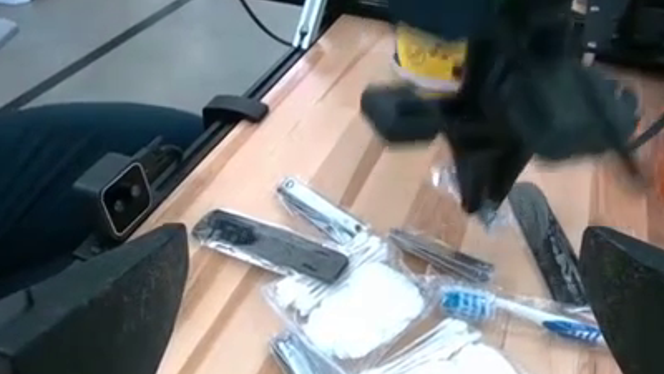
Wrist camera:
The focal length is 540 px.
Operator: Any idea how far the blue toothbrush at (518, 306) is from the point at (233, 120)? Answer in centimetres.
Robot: 30.7
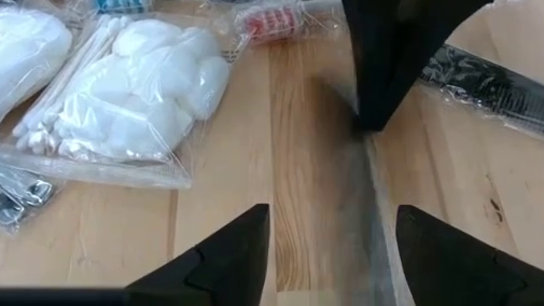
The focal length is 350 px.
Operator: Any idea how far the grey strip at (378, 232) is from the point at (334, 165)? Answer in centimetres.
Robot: 3.7
